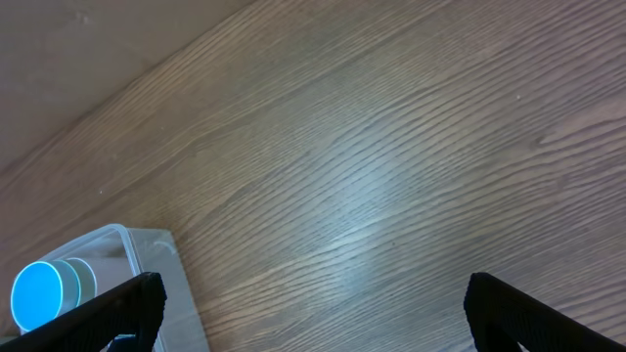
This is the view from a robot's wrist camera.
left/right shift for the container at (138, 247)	21 cm left
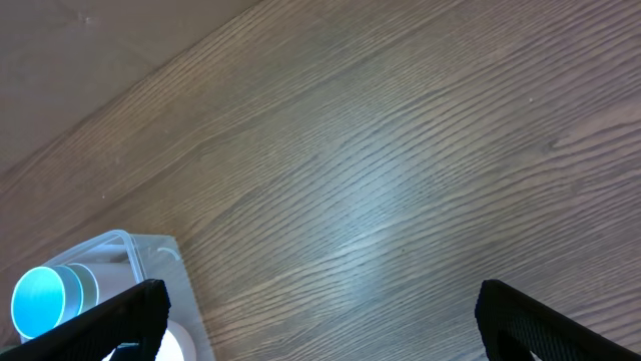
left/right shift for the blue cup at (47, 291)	31 cm left
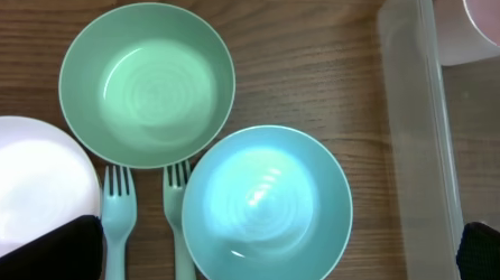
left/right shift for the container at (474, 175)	18 cm right
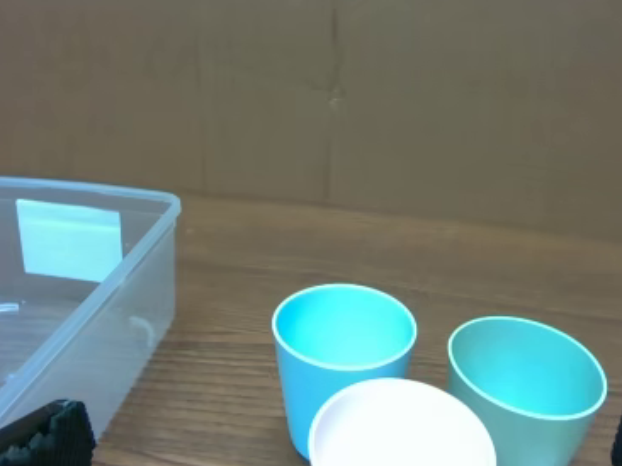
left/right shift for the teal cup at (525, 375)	10 cm right
